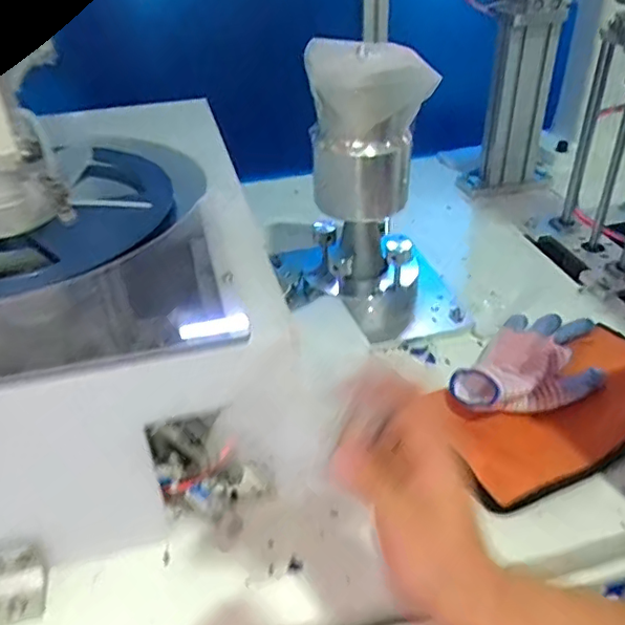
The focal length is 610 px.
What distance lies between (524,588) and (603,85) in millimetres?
644

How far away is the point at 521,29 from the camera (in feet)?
2.783

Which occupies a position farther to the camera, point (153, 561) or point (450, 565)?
point (153, 561)

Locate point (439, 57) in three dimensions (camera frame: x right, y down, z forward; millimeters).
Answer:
(202, -405, 969)

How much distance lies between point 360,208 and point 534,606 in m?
0.462

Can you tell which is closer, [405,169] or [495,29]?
[405,169]

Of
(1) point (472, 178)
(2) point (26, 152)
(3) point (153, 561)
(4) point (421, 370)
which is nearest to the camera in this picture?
(3) point (153, 561)

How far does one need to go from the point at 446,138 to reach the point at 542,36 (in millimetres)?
265

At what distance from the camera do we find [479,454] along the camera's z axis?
1.782 feet

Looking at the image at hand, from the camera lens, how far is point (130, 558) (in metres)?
0.498

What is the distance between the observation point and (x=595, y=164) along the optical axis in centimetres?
82.5

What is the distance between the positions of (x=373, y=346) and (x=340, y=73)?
285 millimetres

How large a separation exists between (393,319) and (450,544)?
0.412 meters

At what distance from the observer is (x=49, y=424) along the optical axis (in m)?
0.661

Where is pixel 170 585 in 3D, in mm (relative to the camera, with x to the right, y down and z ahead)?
(-115, 221, 493)

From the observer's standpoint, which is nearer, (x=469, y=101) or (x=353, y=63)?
(x=353, y=63)

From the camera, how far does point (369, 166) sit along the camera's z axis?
651mm

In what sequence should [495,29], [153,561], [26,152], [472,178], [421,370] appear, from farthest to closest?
[472,178] → [495,29] → [421,370] → [26,152] → [153,561]

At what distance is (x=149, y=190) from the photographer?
2.115 ft

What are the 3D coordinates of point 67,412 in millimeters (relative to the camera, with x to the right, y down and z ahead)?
(-267, 109, 666)

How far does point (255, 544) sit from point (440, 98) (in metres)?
0.811

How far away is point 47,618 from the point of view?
462mm

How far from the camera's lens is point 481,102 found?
3.155 feet
